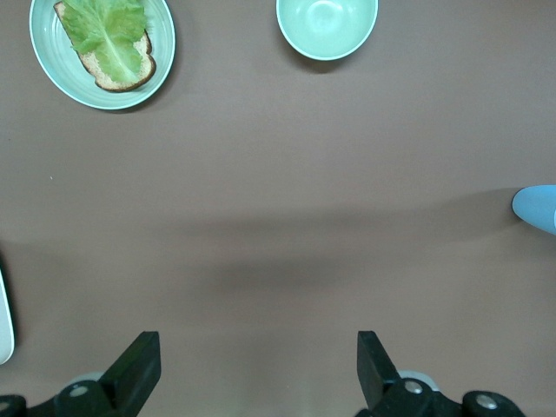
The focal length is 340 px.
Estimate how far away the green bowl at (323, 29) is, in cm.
46.1
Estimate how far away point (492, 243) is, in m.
0.57
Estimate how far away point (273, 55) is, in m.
0.50
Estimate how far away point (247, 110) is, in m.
0.52
